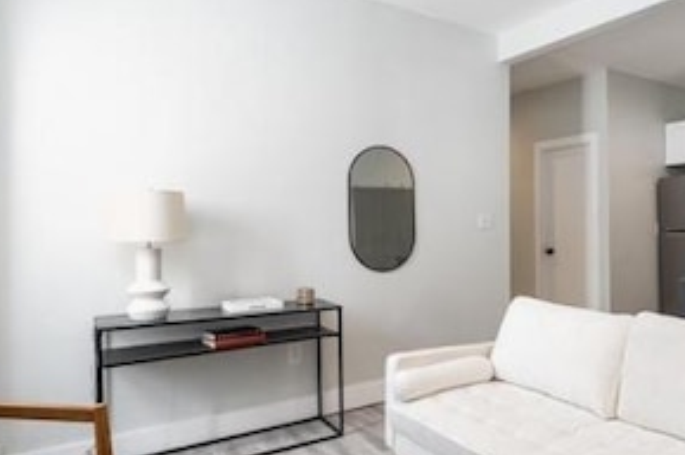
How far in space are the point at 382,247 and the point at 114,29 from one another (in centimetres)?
192

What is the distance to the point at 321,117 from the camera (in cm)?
361

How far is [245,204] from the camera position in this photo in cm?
343

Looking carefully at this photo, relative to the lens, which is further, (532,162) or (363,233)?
(532,162)

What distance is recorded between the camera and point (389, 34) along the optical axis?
12.5ft

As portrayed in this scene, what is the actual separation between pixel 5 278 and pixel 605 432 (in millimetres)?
2773

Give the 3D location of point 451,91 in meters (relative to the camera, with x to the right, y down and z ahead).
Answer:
(0.87, -1.04, 4.00)

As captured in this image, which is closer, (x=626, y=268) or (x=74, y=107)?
(x=74, y=107)

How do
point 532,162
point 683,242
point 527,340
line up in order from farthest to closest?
1. point 532,162
2. point 683,242
3. point 527,340

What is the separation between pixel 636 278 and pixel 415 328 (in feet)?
8.54

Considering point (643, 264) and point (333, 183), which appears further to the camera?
point (643, 264)

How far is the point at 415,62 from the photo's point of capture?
389cm

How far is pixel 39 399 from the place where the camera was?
10.1 feet

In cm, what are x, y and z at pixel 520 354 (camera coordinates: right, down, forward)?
(87, 61, 244)

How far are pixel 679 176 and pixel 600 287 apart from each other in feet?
4.74

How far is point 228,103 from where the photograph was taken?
3.39 m

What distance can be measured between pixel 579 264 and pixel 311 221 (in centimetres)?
299

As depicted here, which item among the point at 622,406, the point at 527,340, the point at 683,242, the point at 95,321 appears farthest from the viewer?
the point at 683,242

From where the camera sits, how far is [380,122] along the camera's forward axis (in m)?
3.78

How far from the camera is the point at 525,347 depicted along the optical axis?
7.96 feet

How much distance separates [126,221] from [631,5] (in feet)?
10.00

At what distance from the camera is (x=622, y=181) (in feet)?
15.6

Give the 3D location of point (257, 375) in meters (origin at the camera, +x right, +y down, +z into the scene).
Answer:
(-0.43, 0.89, 3.48)
